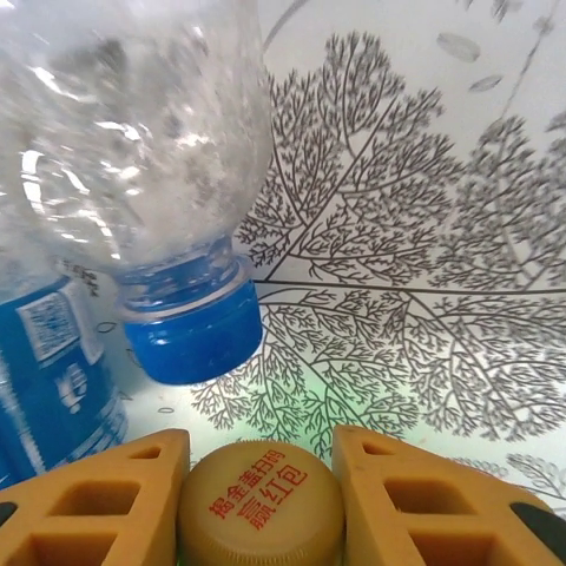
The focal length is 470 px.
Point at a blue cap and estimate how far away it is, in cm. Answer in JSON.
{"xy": [188, 348], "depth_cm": 9.4}
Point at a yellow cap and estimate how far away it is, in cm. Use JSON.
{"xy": [261, 501], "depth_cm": 7.6}
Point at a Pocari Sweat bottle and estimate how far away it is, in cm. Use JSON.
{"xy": [113, 117], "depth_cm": 7.0}
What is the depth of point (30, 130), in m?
0.069
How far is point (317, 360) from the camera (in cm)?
12.4
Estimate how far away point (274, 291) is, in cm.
12.1
